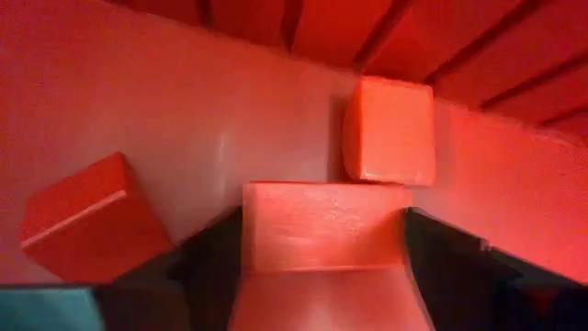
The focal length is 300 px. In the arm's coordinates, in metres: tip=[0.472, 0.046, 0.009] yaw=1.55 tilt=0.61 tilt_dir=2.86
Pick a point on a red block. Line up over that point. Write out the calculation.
Red block: at (323, 233)
Going straight down, the gripper lands at: (324, 220)
Offset right in the image ≈ -0.004 m
Offset up in the image ≈ -0.005 m
Image right, in the arm's axes = (cos(yaw), sin(yaw)) = (cos(1.55), sin(1.55)) = (0.021, 1.000)
Image up, in the arm's axes = (-sin(yaw), cos(yaw)) = (-1.000, 0.021)
Move = offset right × image right + offset up × image up = -0.004 × (0.021, 1.000) + (-0.005) × (-1.000, 0.021) = (0.005, -0.004) m
New position = tip + move = (0.472, 0.046) + (0.005, -0.004) = (0.477, 0.042) m
Distance to move = √(0.005² + (-0.004)²) = 0.006 m
Already lined up (within 0.02 m)? 0.006 < 0.02, so yes
